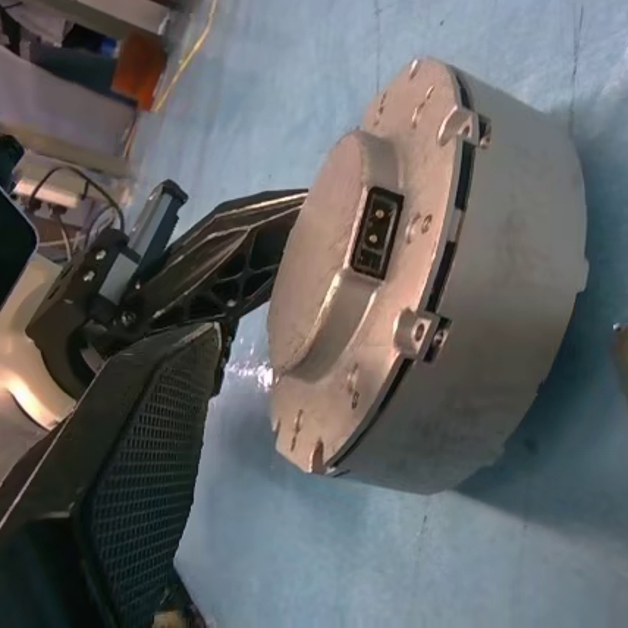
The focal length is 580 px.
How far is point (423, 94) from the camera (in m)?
0.118
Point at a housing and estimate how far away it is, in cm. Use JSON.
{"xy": [502, 305], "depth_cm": 9.4}
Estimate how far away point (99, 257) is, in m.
0.188
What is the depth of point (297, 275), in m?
0.135
